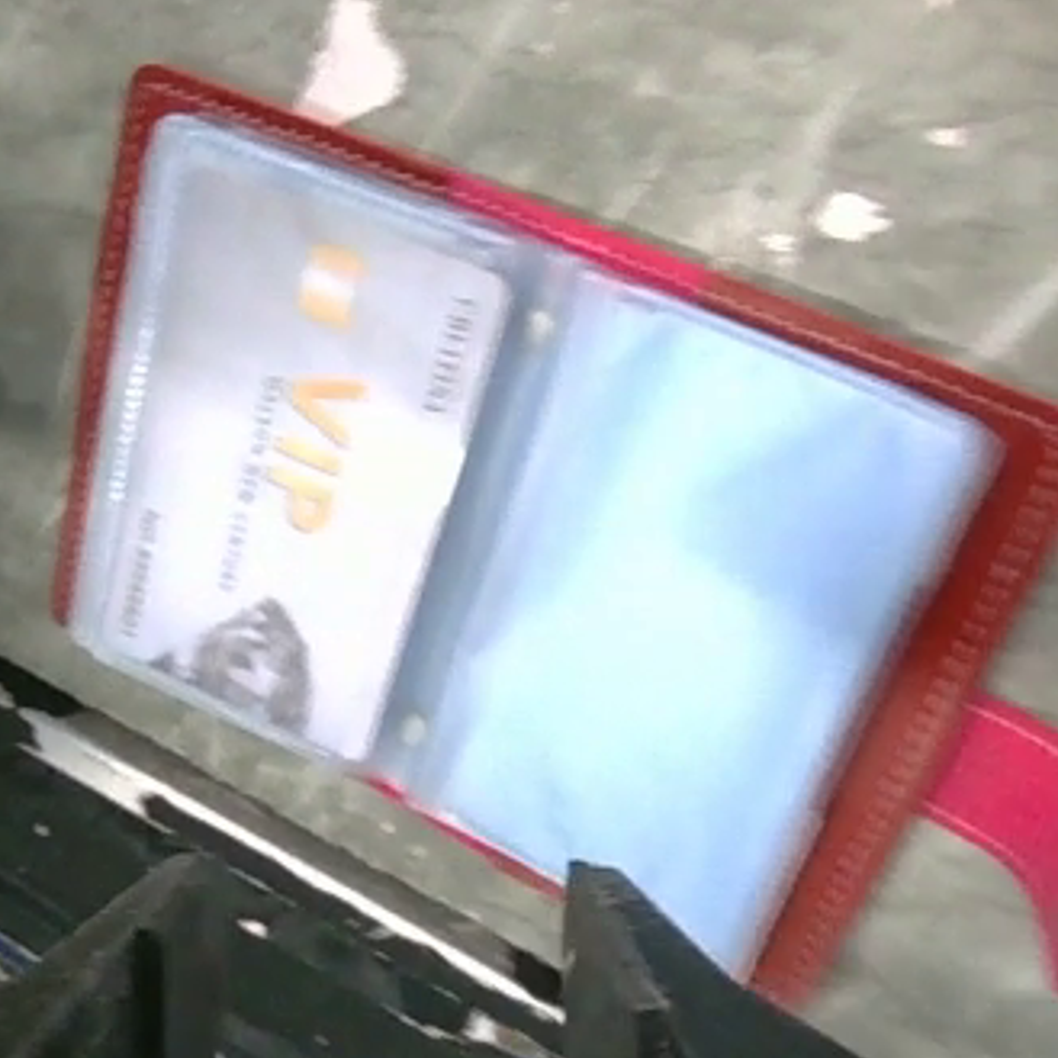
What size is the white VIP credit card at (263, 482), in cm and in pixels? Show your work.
Real size ~ 9.1 cm
Edges: (198, 698), (354, 181)
Size in pixels = sqrt((354 - 198)**2 + (698 - 181)**2) = 540 px
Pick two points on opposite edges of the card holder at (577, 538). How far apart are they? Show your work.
Real size ~ 10.1 cm
Edges: (488, 858), (728, 279)
Size in pixels = sqrt((728 - 488)**2 + (858 - 279)**2) = 627 px
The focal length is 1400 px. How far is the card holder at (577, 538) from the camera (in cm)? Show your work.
Depth = focal length * real size / size in pixels = 1400 * 10.1 / 627 = 22.6 cm
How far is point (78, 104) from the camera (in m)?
0.237
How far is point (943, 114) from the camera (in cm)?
18.0
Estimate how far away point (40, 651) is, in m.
0.284
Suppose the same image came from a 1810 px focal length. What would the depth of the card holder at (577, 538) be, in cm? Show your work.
Depth = focal length * real size / size in pixels = 1810 * 10.1 / 627 = 29.2 cm
